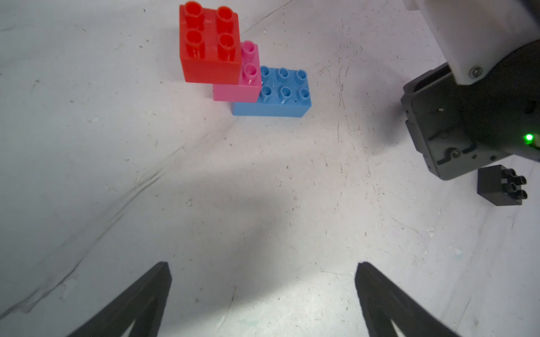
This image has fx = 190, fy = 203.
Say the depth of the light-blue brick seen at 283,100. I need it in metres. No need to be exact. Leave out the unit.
0.15
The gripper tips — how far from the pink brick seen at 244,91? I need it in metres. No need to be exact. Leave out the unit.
0.10
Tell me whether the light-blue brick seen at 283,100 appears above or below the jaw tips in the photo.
above
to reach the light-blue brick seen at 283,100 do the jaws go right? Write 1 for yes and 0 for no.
1
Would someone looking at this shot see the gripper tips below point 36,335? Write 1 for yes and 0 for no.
0
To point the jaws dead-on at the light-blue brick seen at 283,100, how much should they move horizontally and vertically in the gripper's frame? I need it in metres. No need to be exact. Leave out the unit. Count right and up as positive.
(0.01, 0.06)
